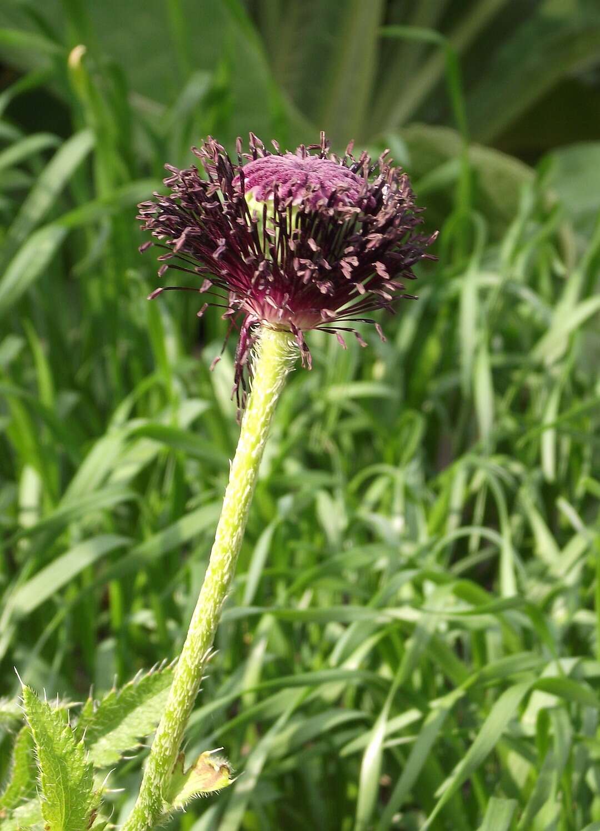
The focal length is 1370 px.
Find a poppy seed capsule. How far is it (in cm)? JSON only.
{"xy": [290, 238], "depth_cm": 24.4}
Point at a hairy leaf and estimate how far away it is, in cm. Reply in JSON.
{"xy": [124, 717], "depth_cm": 28.7}
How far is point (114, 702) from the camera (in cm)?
28.3
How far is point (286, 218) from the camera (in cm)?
24.3
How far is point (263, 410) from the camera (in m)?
0.25
